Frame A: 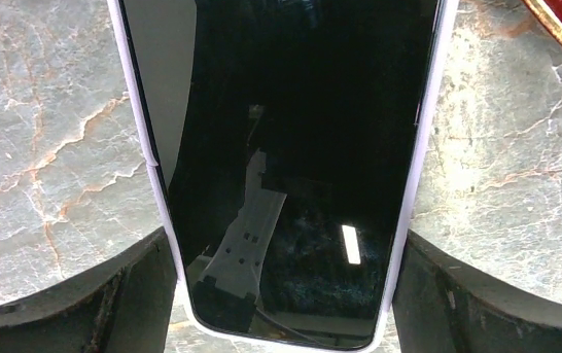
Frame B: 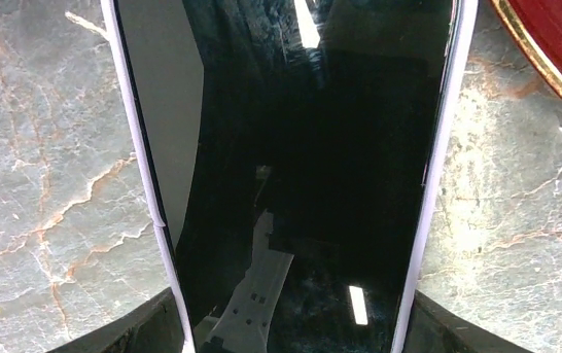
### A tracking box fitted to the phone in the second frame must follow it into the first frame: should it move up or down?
Up

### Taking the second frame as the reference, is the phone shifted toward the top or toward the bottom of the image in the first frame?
Toward the top

